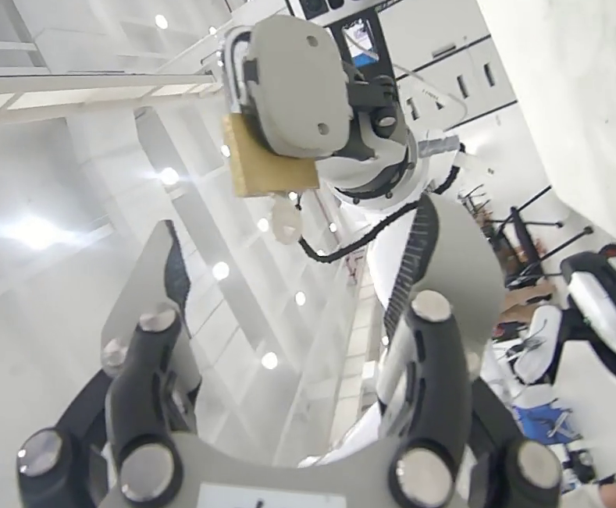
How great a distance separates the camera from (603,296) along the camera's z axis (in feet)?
5.56

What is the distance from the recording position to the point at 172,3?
15.568 feet

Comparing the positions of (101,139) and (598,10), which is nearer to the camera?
(598,10)

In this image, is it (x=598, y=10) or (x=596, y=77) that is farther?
(x=596, y=77)

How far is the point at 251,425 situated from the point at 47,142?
3744mm

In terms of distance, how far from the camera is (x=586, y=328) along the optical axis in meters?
1.98

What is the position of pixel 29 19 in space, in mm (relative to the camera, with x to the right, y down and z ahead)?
(-2569, -2172, 2961)

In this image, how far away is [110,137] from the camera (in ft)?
12.00

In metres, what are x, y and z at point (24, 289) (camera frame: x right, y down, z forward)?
(-2.180, 0.281, 2.716)

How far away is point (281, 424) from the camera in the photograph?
488.2 cm

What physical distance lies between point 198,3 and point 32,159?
382.5 cm

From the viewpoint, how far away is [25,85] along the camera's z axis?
8.379 ft

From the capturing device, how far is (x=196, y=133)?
518.7 cm

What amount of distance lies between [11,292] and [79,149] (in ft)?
4.85

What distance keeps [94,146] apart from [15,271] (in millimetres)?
1469

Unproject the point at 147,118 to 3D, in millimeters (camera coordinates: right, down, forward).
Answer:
(-2040, -1793, 4575)

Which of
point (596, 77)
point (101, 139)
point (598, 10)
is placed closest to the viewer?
point (598, 10)

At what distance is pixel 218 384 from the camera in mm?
4239

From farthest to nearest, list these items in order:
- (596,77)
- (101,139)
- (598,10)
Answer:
(101,139)
(596,77)
(598,10)

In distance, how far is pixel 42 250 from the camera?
2895mm

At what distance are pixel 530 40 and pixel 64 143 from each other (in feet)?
12.83

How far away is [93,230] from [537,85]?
366.6 cm
